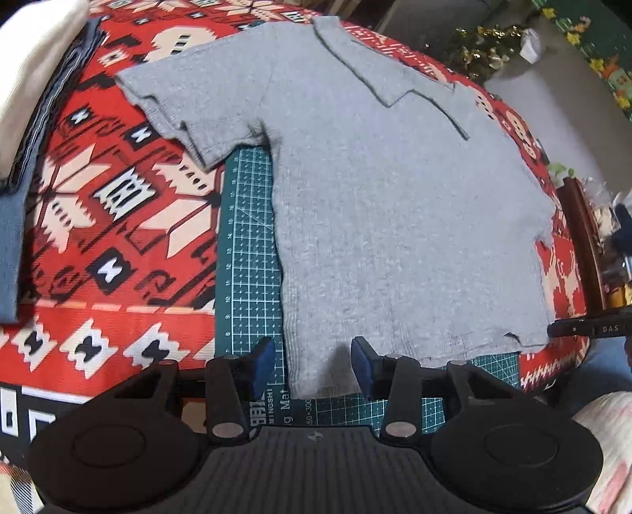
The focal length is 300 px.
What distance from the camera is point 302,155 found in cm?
21.1

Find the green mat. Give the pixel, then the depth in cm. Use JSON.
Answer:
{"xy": [247, 244], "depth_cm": 18.0}

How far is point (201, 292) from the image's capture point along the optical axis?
0.538 feet

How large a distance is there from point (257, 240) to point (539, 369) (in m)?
0.348

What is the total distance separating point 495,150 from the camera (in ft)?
1.098

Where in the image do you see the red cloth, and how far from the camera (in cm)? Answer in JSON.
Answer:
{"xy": [99, 237], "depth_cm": 14.6}

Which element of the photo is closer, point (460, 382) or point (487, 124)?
point (460, 382)

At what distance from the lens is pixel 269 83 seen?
22.0cm

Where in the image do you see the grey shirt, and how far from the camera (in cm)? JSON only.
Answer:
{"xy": [395, 221], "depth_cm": 22.8}

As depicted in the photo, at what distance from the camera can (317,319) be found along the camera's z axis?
18.2 centimetres

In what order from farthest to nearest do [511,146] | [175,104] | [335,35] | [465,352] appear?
[511,146] → [335,35] → [465,352] → [175,104]

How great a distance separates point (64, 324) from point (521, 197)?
517 mm

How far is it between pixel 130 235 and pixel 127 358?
0.242 ft

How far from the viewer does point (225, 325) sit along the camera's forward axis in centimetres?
16.3

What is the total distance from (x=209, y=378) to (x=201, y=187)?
139mm

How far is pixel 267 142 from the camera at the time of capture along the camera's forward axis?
8.03 inches

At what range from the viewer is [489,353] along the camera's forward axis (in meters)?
0.235

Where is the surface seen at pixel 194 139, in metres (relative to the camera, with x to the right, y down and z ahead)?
(-0.085, -0.096, 0.179)

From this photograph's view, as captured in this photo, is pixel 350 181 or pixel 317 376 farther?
pixel 350 181

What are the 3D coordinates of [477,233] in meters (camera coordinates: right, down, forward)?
(0.169, -0.045, 0.271)
